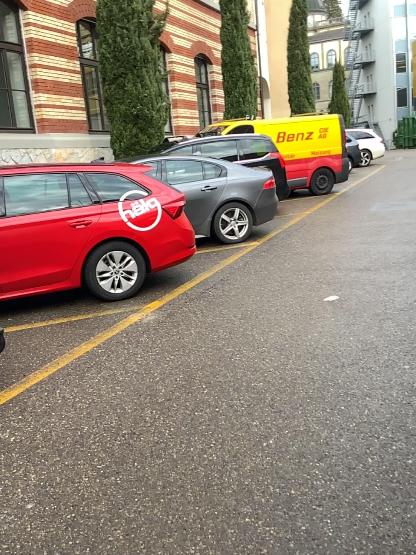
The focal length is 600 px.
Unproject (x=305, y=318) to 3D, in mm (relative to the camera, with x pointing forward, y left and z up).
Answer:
(4991, -810, -339)

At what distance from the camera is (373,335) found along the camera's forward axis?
4.47 meters

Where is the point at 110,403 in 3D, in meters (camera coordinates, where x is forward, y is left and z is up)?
(3.70, 0.60, -0.77)

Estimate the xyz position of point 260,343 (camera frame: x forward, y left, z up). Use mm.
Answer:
(4527, -394, -500)

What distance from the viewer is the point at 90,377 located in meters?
4.09

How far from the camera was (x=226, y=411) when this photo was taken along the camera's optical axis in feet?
11.4

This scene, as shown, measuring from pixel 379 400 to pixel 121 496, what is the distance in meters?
1.58

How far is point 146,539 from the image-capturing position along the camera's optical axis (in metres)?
2.40

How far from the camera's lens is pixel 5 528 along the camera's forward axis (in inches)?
101

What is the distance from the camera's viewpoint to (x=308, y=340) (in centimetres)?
452

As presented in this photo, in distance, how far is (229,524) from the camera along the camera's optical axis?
8.04ft

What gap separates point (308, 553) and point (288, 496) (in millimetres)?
367

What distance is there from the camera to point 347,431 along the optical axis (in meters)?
3.13

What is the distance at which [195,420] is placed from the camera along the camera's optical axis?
340 centimetres
